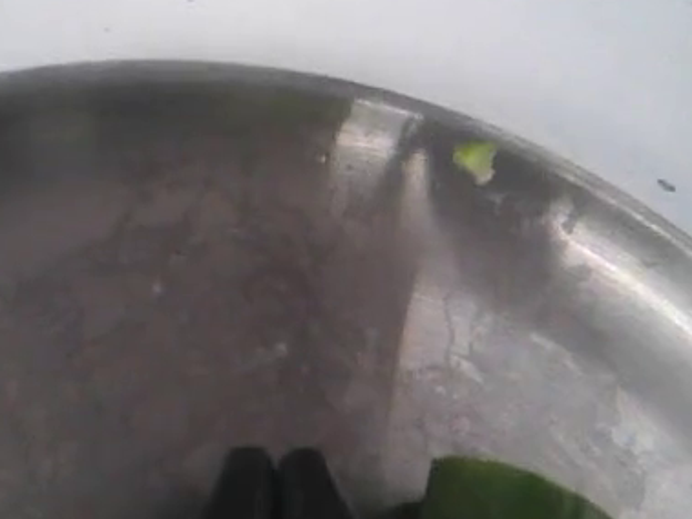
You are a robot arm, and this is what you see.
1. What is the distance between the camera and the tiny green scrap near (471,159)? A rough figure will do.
17 centimetres
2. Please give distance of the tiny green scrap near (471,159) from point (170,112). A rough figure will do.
5 centimetres
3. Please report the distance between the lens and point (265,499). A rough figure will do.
10 centimetres
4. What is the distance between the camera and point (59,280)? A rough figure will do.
13 centimetres
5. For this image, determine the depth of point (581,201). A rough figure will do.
17 centimetres
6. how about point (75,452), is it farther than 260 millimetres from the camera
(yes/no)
No
